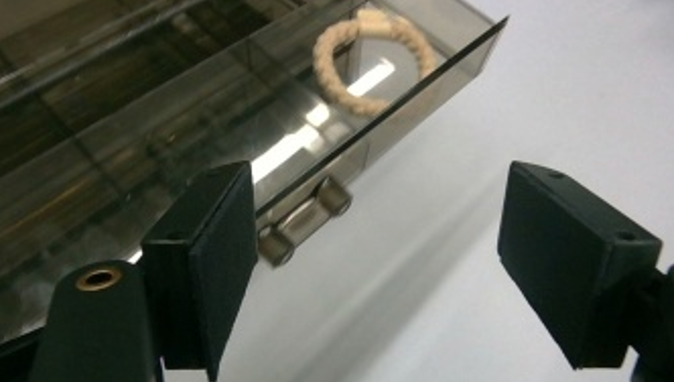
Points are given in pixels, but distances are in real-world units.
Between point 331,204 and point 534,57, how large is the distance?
0.779 feet

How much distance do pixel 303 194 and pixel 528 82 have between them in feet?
0.728

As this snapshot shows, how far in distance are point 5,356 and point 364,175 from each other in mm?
198

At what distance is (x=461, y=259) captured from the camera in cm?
22.4

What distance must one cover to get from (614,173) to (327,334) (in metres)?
0.194

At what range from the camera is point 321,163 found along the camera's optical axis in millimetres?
139

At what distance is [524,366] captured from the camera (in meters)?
0.196

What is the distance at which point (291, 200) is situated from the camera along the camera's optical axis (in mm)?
136

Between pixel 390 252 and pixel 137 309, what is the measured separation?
0.171 metres

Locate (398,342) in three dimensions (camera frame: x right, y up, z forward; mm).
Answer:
(29, -70, 201)

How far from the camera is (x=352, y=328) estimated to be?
20.3 cm

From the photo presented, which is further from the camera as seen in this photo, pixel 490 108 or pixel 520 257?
pixel 490 108

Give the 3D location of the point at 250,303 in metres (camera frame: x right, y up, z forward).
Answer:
(-0.041, -0.054, 0.208)

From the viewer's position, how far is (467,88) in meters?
0.290

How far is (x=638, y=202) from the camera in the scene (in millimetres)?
247

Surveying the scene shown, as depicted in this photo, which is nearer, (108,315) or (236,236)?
(108,315)

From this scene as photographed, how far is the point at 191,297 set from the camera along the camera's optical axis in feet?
0.243

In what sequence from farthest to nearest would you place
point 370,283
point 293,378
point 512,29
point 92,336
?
point 512,29 > point 370,283 > point 293,378 > point 92,336

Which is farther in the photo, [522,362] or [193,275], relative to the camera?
[522,362]

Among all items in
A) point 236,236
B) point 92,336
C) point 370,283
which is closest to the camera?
point 92,336

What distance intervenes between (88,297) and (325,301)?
0.151 metres

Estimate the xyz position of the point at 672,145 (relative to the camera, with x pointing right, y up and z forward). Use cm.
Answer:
(21.2, 2.9, 27.1)

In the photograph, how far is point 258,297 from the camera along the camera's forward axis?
0.210 meters
